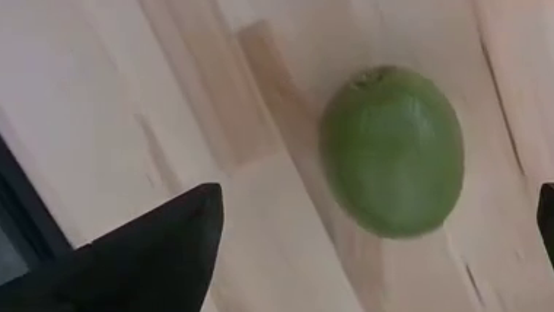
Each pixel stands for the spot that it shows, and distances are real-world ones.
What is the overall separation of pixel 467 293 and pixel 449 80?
9.4 centimetres

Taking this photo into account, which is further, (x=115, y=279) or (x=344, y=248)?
(x=344, y=248)

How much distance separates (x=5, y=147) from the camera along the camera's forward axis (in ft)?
0.66

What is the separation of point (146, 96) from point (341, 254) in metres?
0.10

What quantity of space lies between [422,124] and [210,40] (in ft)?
0.28

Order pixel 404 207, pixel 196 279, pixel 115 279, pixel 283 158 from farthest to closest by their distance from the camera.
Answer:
pixel 283 158, pixel 404 207, pixel 196 279, pixel 115 279

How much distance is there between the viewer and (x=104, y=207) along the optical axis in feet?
0.68

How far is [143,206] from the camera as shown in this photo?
204mm

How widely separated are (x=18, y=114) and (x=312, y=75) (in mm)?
114

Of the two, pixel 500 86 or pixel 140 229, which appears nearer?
pixel 140 229

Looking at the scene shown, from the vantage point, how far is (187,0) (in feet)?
0.57

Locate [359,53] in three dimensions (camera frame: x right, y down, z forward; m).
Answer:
(0.031, -0.038, 0.173)

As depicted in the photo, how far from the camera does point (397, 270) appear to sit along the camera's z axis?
0.656ft

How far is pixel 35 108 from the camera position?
7.70 inches

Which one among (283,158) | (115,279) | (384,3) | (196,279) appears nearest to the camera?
(115,279)

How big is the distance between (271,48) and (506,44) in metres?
0.09

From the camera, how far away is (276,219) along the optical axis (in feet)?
0.65

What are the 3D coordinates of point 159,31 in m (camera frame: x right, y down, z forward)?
(-0.042, -0.046, 0.180)

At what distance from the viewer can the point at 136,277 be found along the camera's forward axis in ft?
0.25

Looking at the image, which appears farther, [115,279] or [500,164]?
[500,164]

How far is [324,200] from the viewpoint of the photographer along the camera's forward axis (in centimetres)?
19.4

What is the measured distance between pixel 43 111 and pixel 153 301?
0.459 feet

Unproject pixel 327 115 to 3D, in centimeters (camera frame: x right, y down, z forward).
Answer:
(1.7, -1.4, 16.1)
